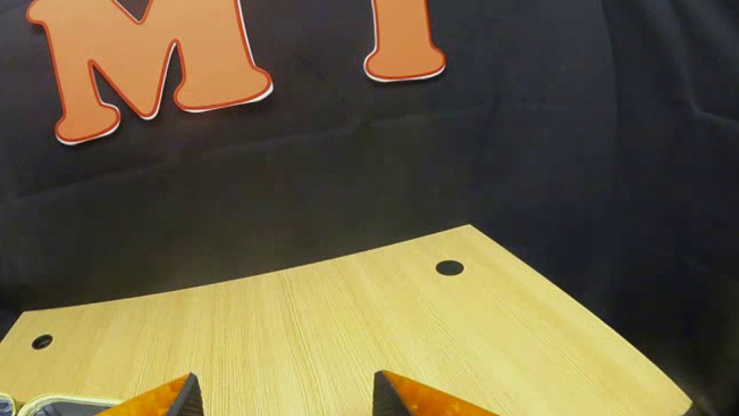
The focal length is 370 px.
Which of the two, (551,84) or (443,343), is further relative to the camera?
(551,84)

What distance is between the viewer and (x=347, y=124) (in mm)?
597

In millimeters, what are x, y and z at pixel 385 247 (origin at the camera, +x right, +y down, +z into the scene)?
(35, 91, 758)

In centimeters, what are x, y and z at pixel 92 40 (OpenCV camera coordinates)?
(-37.9, -29.2, 36.3)

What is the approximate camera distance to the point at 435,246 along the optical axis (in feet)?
2.458

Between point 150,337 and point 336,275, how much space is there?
0.365m

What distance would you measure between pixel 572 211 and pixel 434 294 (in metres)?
0.489

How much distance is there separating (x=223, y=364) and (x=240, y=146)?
0.385 m

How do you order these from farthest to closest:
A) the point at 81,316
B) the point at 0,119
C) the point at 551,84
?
the point at 551,84
the point at 81,316
the point at 0,119

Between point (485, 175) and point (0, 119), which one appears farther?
point (485, 175)

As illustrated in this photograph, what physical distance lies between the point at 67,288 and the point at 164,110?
1.521ft

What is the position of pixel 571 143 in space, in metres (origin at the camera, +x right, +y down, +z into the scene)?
(0.483, -0.167, 0.749)

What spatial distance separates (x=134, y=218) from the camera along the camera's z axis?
1.720 feet

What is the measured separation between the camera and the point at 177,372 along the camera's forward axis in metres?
0.433

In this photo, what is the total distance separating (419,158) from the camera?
2.240ft

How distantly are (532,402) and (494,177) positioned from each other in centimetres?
53.7

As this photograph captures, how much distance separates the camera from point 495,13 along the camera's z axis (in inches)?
23.43

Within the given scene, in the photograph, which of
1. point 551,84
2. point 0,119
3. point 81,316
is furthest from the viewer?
point 551,84

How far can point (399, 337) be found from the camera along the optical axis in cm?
50.9

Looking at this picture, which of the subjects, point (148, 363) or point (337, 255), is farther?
point (337, 255)

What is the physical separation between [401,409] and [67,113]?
59.6 centimetres

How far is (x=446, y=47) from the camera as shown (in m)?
0.595

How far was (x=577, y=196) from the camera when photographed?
80.3 cm
